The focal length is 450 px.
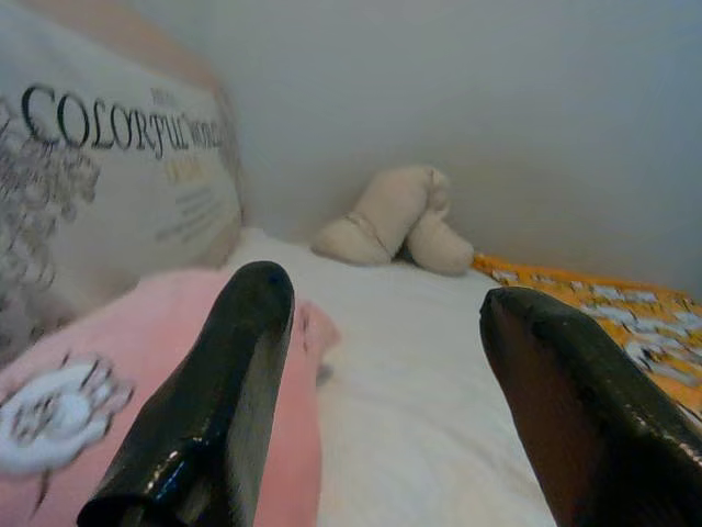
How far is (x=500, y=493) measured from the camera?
44.1 cm

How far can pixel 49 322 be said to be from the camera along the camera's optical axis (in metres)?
0.425

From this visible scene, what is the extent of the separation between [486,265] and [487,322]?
55.08 inches

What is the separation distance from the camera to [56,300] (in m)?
0.430

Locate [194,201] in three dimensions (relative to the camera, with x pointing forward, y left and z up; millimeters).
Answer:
(877, 303, 116)

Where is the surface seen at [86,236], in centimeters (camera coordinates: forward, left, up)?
(49.5, 29.2, 2.7)

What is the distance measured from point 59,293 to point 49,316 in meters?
0.026

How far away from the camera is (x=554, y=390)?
0.071 meters

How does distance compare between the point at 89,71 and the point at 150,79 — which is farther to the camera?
the point at 150,79

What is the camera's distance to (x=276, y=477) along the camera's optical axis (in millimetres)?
286

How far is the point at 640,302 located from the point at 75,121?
145.1cm

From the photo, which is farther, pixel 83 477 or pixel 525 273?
pixel 525 273

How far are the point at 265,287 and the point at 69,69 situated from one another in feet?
1.907

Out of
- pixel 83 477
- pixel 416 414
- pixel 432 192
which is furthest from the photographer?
pixel 432 192

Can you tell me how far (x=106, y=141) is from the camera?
1.893 feet

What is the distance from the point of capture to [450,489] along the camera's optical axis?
0.433 metres

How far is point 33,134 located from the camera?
445 mm

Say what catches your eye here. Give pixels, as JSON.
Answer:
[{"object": "plush toy", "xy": [395, 220]}]
